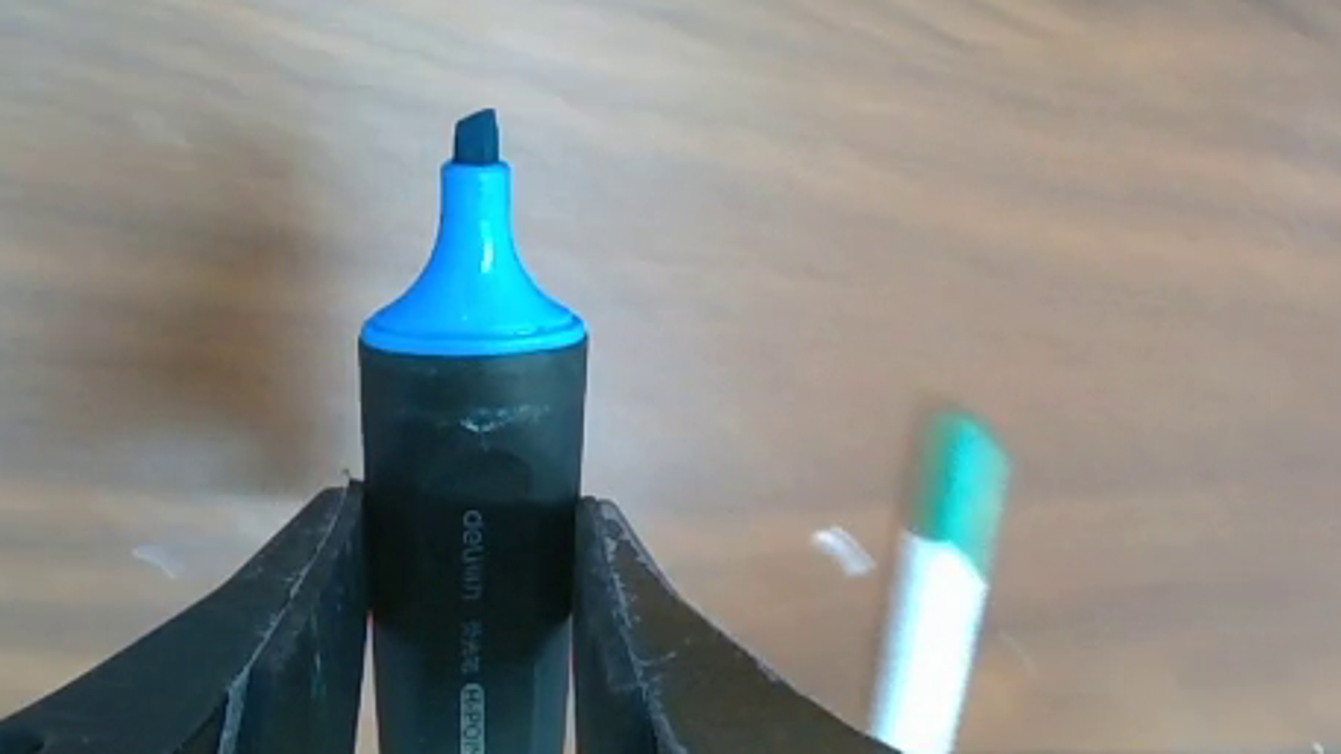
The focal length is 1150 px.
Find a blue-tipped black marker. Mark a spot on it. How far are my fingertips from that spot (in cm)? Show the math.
Where the fingertips would meet: pixel (468, 518), depth ≈ 14.8 cm
Blue-tipped black marker: pixel (470, 365), depth ≈ 12.9 cm
Forward = object depth - fingertip depth = 12.9 - 14.8 = -1.9 cm
Right of the fingertips ≈ 0.1 cm
Down from the fingertips ≈ -2.0 cm
Total distance = √(forward² + right² + down²) = √((-1.9)² + 0.1² + (-2.0)²) = 2.8 cm
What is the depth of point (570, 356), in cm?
13.5
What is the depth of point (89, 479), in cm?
20.2
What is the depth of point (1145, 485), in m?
0.294
